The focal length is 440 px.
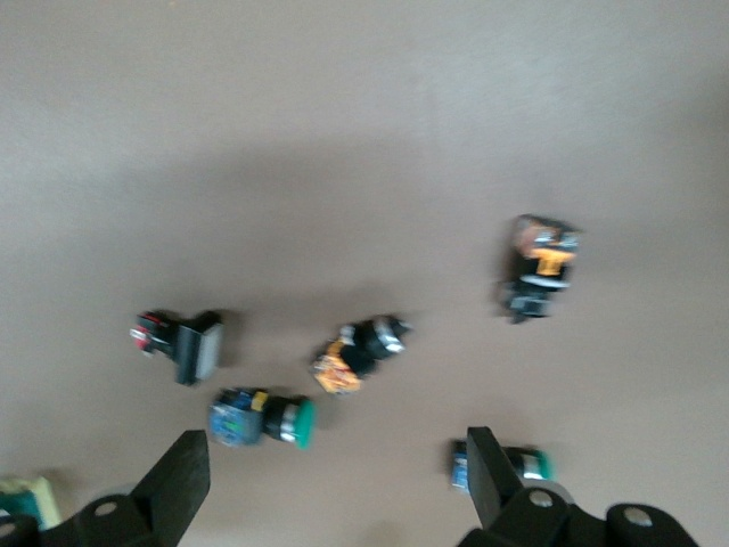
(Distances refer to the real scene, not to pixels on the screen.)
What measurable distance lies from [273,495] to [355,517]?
0.258 feet

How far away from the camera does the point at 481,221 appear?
1.044 ft

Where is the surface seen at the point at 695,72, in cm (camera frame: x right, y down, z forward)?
(21.4, -13.2, 28.5)

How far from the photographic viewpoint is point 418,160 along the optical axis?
30.6cm

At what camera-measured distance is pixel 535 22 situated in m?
0.278

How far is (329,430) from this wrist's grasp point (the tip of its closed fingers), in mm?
226

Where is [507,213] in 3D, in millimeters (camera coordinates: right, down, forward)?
(101, -44, 316)

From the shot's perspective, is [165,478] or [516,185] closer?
[165,478]

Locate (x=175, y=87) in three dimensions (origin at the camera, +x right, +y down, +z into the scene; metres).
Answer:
(-0.129, -0.127, 0.295)

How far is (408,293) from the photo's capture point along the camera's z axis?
33.6 cm

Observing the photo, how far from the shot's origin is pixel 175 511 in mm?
124

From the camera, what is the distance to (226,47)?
287 mm

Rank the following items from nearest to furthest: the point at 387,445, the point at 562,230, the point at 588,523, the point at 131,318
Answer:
the point at 588,523 < the point at 562,230 < the point at 131,318 < the point at 387,445

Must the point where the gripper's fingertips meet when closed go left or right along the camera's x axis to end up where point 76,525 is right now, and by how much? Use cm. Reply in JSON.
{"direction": "left", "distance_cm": 5.4}

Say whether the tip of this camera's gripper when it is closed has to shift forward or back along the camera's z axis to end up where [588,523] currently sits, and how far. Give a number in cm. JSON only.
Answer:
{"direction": "back", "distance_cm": 6.2}

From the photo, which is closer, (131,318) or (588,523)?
(588,523)

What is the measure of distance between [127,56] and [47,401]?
29.1 centimetres

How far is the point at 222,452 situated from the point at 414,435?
16.9 centimetres

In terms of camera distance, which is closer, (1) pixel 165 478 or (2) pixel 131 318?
(1) pixel 165 478

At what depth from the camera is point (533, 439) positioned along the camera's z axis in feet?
1.230

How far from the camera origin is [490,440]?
13.5 cm

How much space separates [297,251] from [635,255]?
25.0 centimetres

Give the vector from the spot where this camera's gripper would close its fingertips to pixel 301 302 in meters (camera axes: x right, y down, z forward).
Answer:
(-0.040, -0.039, 0.177)

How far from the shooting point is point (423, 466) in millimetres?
386

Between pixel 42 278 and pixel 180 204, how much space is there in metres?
0.130

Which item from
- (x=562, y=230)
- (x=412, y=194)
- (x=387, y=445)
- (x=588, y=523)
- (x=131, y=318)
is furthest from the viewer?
(x=387, y=445)

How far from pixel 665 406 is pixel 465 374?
171 mm
